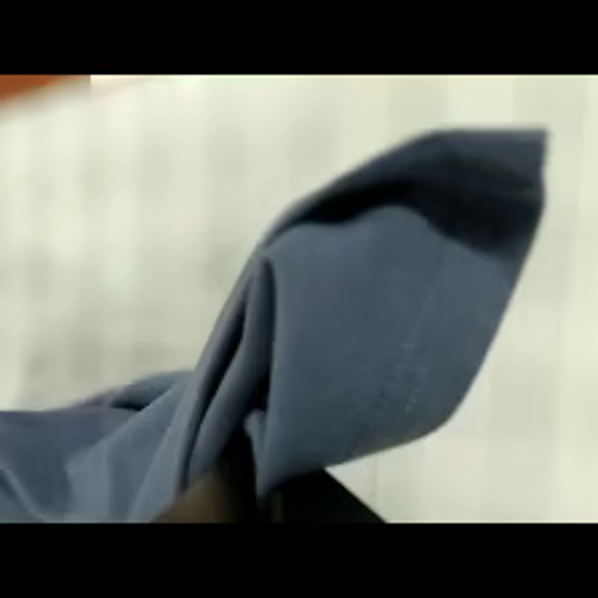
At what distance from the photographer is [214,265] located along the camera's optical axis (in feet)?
1.643

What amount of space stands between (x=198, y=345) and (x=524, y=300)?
25.3cm

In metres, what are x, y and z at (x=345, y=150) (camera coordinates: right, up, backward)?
(0.060, 0.126, -0.425)

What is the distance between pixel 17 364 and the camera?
632 millimetres

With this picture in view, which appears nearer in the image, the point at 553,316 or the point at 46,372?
the point at 553,316

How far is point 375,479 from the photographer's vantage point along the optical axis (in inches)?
16.90

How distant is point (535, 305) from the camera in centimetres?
37.1

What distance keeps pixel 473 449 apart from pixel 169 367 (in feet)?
0.839

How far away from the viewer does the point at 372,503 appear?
0.427m

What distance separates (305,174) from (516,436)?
22.9 centimetres

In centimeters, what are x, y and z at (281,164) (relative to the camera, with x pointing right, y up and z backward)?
(1.6, 12.6, -45.7)

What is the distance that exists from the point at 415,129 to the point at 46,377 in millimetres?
415

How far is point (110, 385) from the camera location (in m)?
0.557

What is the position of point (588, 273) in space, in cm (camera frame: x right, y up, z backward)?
(18.9, 3.4, -35.3)

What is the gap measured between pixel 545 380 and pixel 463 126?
16.6 centimetres

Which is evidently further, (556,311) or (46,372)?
(46,372)

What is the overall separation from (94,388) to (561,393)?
0.391 metres

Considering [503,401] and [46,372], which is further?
[46,372]

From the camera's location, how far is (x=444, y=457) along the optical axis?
0.404 meters

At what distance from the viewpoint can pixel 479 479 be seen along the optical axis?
393mm

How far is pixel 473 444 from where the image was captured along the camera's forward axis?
394mm
